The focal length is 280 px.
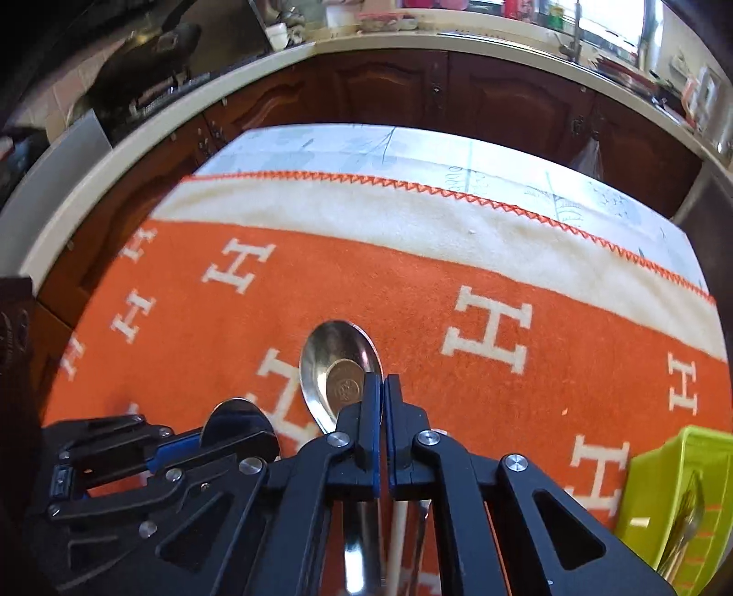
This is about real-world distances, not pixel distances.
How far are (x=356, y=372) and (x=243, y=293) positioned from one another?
91mm

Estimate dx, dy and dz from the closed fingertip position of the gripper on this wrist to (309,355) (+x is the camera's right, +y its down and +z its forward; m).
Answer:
(-0.034, -0.017, 0.002)

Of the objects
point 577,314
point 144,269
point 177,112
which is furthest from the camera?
point 177,112

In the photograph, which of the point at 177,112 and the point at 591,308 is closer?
the point at 591,308

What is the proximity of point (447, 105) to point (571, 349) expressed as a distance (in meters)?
0.685

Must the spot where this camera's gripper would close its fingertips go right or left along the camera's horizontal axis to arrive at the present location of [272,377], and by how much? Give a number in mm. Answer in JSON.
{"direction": "left", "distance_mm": 55}

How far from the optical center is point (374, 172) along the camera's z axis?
218 millimetres

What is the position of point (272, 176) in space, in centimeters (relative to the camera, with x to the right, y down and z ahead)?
(-10.1, -13.0, 22.9)

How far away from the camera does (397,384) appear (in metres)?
0.113

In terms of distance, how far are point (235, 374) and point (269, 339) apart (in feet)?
0.090

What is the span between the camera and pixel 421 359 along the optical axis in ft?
0.437

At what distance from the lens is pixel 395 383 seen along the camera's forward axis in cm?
11.3

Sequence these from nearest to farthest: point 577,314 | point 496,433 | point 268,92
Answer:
point 496,433 < point 577,314 < point 268,92

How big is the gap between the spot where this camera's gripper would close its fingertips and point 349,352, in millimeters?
24

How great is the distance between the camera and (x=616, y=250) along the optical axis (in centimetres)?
16.2

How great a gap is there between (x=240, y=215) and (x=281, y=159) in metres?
0.095

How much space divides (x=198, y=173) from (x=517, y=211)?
358mm

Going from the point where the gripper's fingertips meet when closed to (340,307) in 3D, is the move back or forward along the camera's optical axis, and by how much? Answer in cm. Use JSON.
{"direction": "forward", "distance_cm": 2.2}

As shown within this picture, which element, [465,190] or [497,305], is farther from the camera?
[465,190]

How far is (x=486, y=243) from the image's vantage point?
0.549 feet

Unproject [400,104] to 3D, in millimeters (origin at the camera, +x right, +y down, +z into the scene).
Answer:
(55, -545, 580)

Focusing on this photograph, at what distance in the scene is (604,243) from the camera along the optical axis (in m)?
0.166

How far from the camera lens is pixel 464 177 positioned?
21.1 centimetres

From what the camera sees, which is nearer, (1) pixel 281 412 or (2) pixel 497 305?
(1) pixel 281 412

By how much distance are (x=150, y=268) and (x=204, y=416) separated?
0.157 meters

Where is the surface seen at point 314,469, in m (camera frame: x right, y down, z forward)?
(-0.017, 0.041, 0.065)

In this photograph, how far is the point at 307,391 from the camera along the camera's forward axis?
0.408ft
